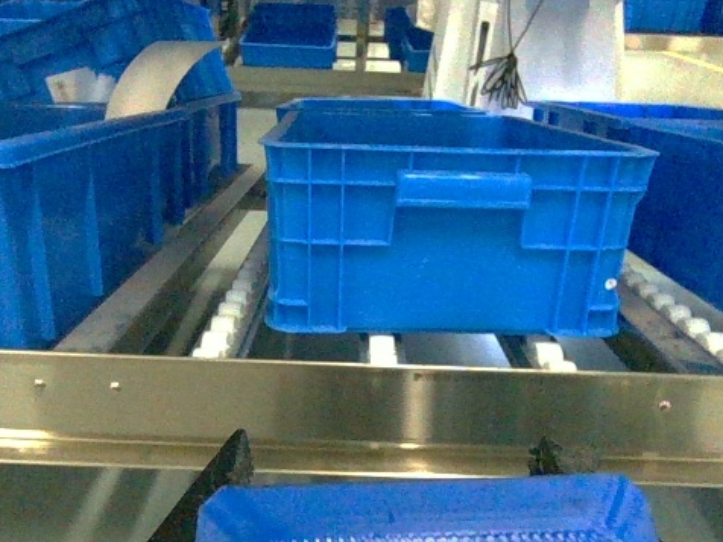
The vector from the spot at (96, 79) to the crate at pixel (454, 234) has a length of 64.6 centimeters.
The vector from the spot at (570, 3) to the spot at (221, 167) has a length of 93.5 centimeters.
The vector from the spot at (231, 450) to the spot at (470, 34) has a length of 167.2 centimeters.
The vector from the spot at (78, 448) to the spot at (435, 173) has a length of 35.1 centimeters.
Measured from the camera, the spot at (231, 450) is 11.6 centimeters away.
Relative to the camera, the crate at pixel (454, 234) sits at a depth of 50.4 centimeters.
